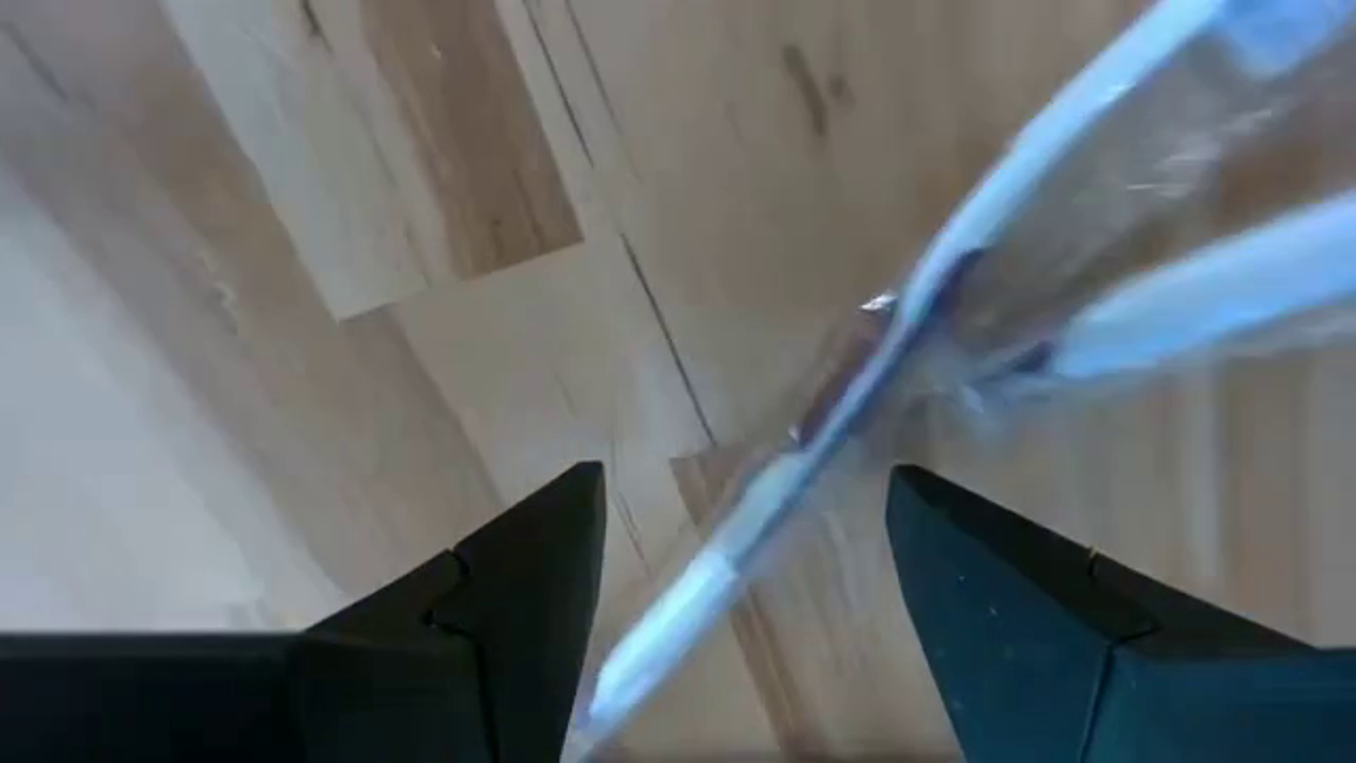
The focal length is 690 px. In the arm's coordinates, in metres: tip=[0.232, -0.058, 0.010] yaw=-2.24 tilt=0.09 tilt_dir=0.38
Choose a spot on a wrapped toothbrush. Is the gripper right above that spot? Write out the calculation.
Wrapped toothbrush: at (890, 403)
Going straight down, the gripper lands at: (745, 462)
Gap right in the image ~ 0.026 m
Gap up in the image ~ 0.013 m
Image right, in the arm's axes = (cos(yaw), sin(yaw)) = (cos(-2.24), sin(-2.24)) = (-0.620, -0.784)
Image up, in the arm's axes = (-sin(yaw), cos(yaw)) = (0.784, -0.620)
Move = gap right * image right + gap up * image up = 0.026 * (-0.620, -0.784) + 0.013 * (0.784, -0.620) = (-0.006, -0.028) m
Goal = tip + move = (0.232, -0.058) + (-0.006, -0.028) = (0.226, -0.086) m
Length of the move = sqrt((-0.006)**2 + (-0.028)**2) = 0.029 m
Lined up (within 0.02 m)? 0.029 >= 0.02, so no
